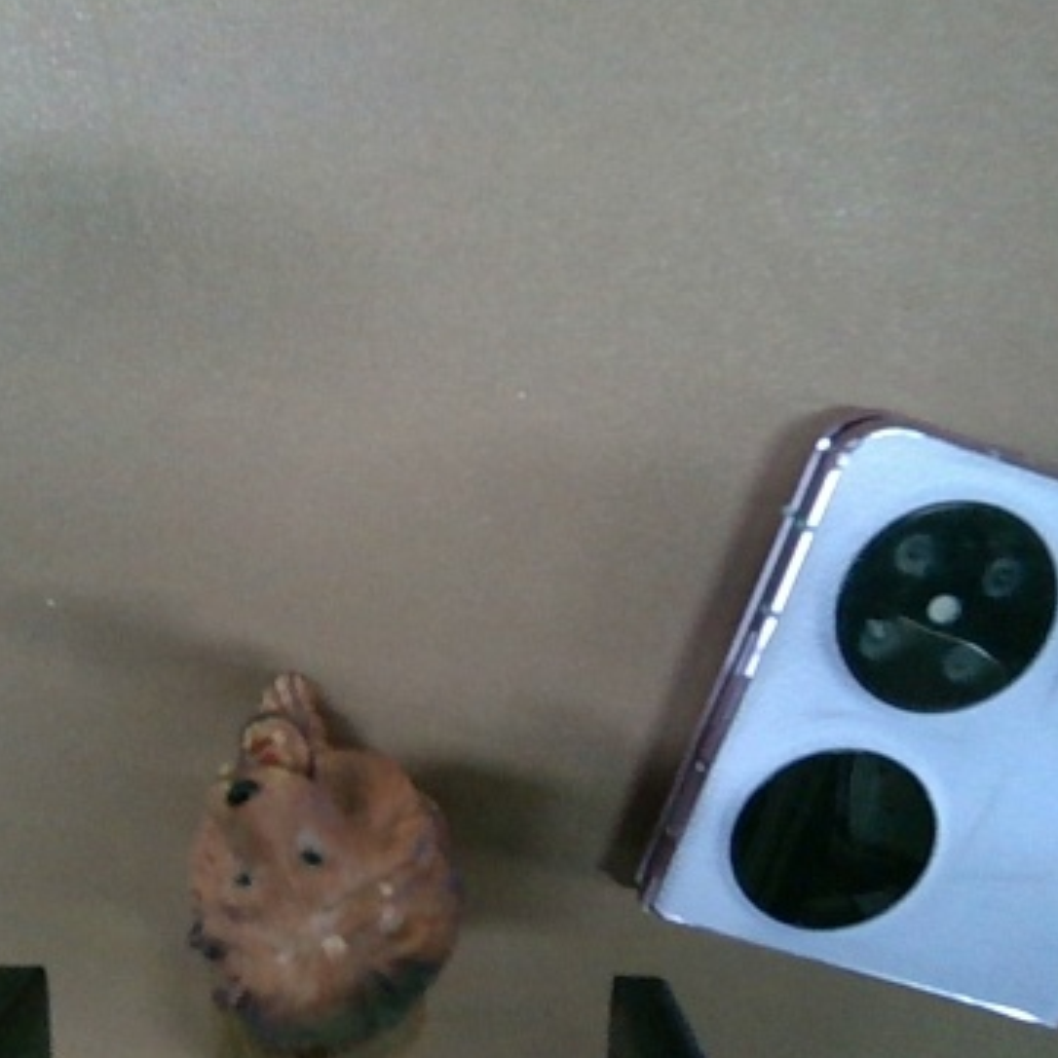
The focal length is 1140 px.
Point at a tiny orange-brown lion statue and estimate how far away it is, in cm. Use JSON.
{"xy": [322, 884], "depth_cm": 11.8}
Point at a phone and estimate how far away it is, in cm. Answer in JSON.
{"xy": [992, 676], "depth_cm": 16.6}
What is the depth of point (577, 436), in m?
0.174
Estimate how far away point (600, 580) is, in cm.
18.0
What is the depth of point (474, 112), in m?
0.160
